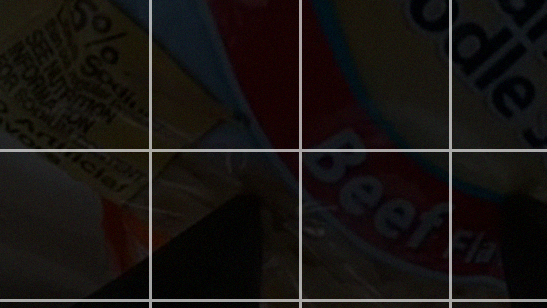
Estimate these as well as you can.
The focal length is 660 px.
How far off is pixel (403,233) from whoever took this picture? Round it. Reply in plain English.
Pixel (403,233) appears at a camera distance of 10 cm.
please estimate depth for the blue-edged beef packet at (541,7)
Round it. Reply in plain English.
Measured from the camera, the blue-edged beef packet at (541,7) is 8 cm away.
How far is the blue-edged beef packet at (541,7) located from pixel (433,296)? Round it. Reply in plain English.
The vector from the blue-edged beef packet at (541,7) to pixel (433,296) has a length of 5 cm.
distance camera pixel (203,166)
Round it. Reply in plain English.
The distance between the lens and pixel (203,166) is 10 cm.
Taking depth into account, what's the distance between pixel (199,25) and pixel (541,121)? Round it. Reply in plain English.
The distance from pixel (199,25) to pixel (541,121) is 5 cm.
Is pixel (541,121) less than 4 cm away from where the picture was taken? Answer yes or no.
no
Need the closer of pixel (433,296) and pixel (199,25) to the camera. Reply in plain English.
Checking pixel (433,296) against pixel (199,25), the one with less depth is pixel (199,25).
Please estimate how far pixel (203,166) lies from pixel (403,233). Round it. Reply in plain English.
In the real scene, pixel (203,166) and pixel (403,233) are separated by 3 cm, point to point.
